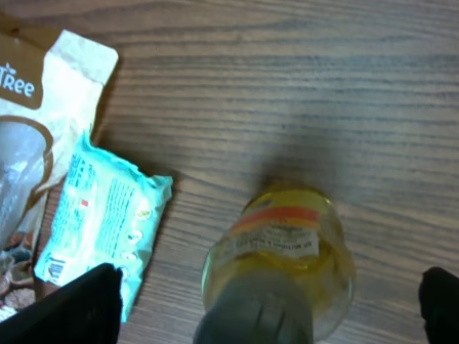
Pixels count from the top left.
Suppose the brown snack pouch @ (33, 71) stays put and the grey cap @ (258, 315) gets nudged away from it. Seen from the camera, does the grey cap @ (258, 315) slide right or left? right
Scanning the image column by column from right to left, which do you reach first, the brown snack pouch @ (33, 71) or the grey cap @ (258, 315)? the grey cap
Consider two claims. First: the bottle @ (279, 270) is farther from the lens than the brown snack pouch @ (33, 71). Second: the brown snack pouch @ (33, 71) is farther from the lens than the bottle @ (279, 270). Which one is wrong, the first claim or the second claim? the first claim
If they were matching objects, which would take up fewer pixels in this wrist-camera shot, the brown snack pouch @ (33, 71) or the grey cap @ (258, 315)? the brown snack pouch
